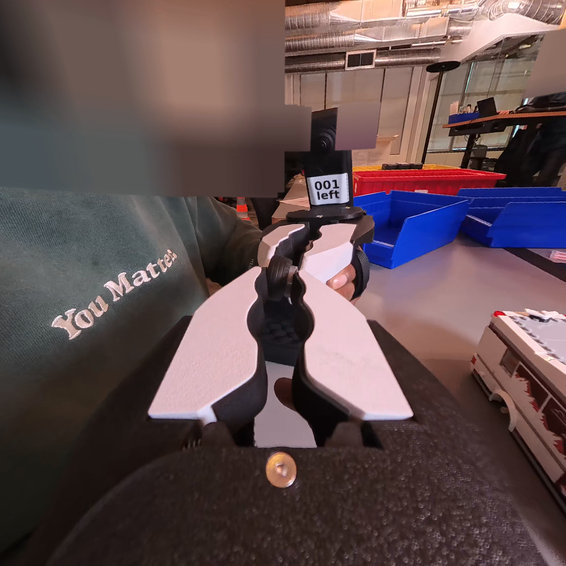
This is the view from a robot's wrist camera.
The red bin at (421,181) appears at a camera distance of 79.0 cm.
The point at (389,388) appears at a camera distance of 6.9 cm.
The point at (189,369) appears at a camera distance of 7.4 cm.
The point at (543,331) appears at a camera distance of 20.9 cm.
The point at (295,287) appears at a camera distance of 12.3 cm.
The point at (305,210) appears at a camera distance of 26.1 cm.
